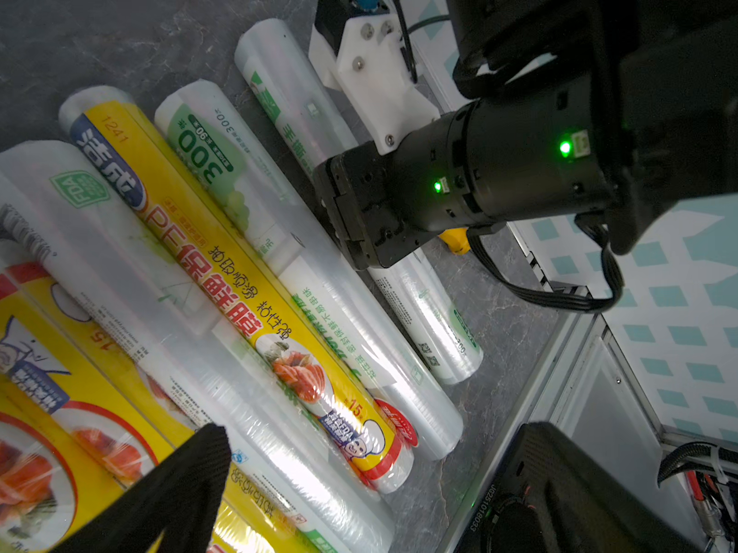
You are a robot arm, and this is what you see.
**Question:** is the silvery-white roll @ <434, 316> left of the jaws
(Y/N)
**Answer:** N

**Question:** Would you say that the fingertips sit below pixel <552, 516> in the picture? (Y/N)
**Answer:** N

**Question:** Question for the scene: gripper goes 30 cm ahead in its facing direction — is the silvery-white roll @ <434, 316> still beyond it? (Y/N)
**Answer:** N

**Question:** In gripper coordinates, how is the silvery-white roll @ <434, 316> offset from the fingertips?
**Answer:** right 5.2 cm, down 6.1 cm, forward 15.0 cm

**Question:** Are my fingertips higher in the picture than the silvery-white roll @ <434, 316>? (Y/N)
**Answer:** N

